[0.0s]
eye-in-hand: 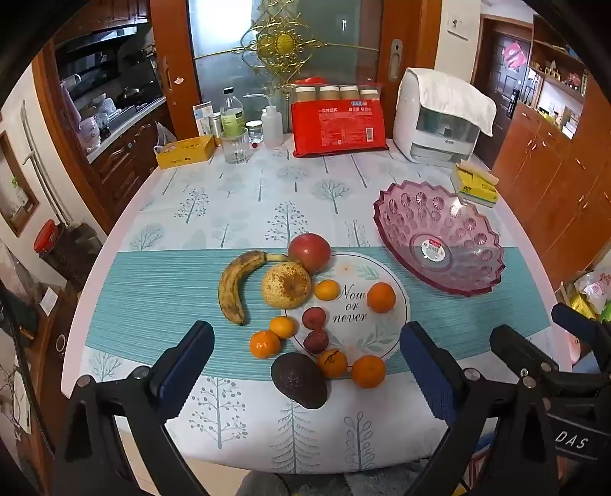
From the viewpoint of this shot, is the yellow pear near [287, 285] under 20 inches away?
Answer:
yes
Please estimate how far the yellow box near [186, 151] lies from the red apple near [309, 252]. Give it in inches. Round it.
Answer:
22 inches
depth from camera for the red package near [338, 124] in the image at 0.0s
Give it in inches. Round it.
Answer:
22 inches
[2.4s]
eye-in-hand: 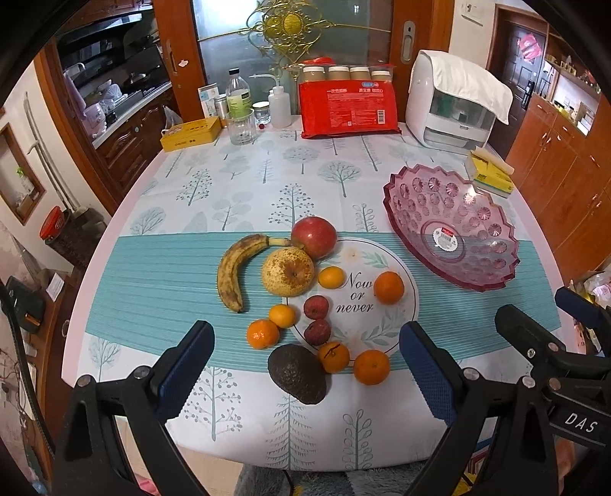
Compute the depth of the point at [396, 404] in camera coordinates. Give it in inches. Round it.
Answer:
10 inches
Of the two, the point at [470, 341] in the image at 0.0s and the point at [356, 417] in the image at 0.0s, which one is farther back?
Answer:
the point at [470, 341] in the image at 0.0s
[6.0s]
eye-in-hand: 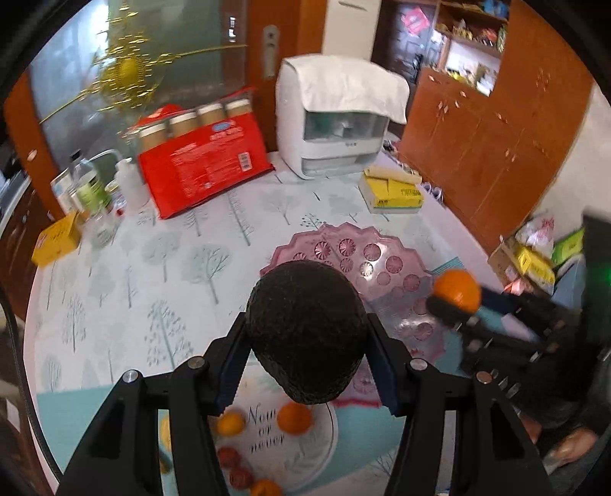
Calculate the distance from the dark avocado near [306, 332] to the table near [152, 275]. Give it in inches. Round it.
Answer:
16 inches
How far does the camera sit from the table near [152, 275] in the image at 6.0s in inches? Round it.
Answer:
15 inches
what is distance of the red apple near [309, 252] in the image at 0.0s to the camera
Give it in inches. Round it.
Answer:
14 inches
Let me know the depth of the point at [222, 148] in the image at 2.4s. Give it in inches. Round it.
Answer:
23 inches
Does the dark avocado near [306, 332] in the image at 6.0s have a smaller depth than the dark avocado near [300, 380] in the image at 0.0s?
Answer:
yes
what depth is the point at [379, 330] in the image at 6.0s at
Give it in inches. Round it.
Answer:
4 inches
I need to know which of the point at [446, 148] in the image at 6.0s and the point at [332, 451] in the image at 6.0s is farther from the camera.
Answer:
the point at [446, 148] in the image at 6.0s
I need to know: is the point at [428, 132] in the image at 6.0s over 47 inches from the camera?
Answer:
yes
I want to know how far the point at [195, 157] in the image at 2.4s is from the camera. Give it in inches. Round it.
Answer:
22 inches
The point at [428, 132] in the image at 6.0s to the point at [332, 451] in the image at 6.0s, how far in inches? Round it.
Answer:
89 inches
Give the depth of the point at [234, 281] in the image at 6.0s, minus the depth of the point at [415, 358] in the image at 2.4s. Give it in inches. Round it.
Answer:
11 inches
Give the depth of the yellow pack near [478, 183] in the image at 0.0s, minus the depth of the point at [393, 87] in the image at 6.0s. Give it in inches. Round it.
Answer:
3 inches
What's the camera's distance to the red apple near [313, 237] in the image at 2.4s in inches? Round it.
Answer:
13 inches
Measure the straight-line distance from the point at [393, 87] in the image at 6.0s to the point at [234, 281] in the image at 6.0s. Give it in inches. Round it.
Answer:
21 inches
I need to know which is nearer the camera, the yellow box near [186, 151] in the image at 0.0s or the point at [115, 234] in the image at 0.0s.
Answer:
the point at [115, 234] in the image at 0.0s
